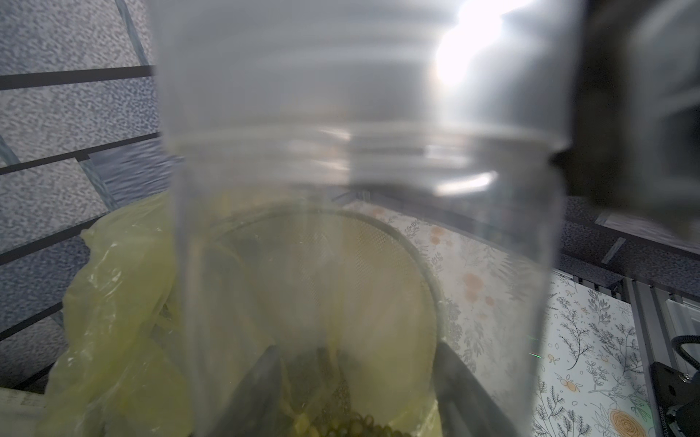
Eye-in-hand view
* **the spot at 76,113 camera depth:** 0.316 metres
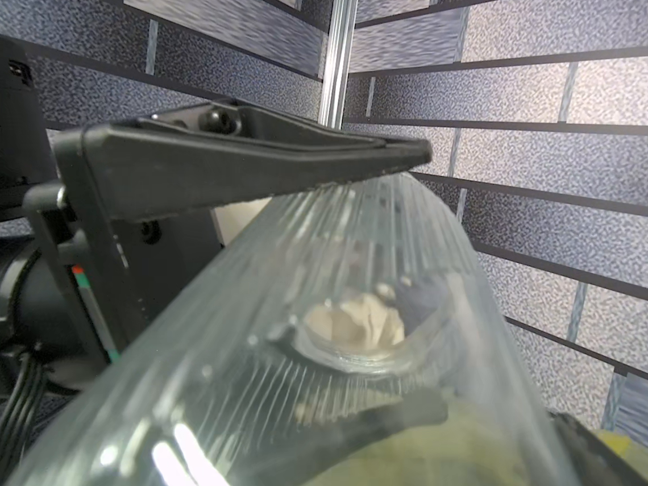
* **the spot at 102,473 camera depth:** 0.083 metres
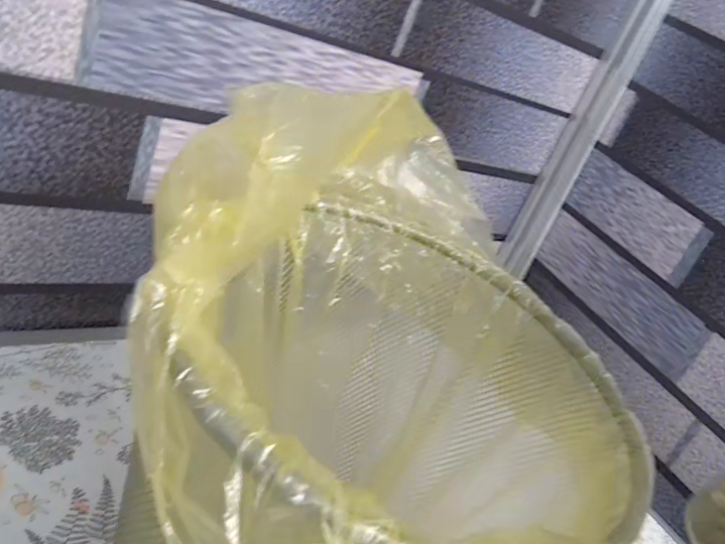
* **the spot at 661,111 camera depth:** 0.839 metres
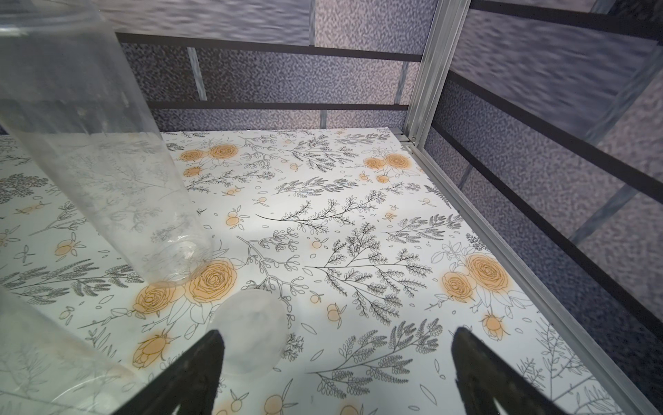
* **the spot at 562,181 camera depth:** 0.265 metres
